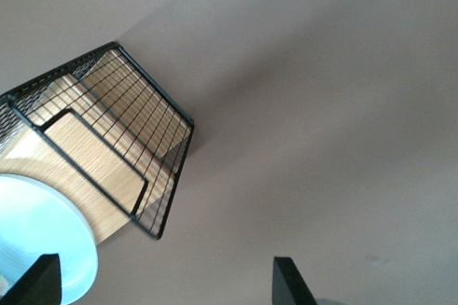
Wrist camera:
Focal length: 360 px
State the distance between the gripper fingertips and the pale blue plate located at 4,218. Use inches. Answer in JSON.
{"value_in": 12}
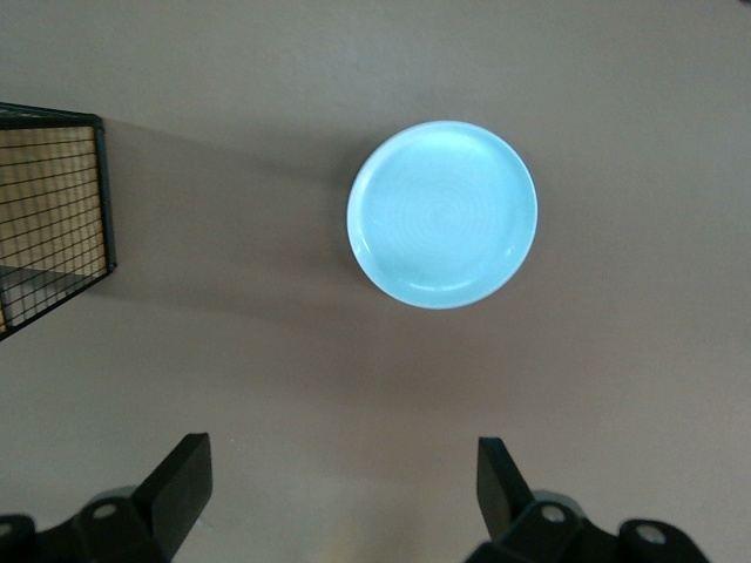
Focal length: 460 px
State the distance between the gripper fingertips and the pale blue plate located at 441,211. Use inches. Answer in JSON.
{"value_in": 13}
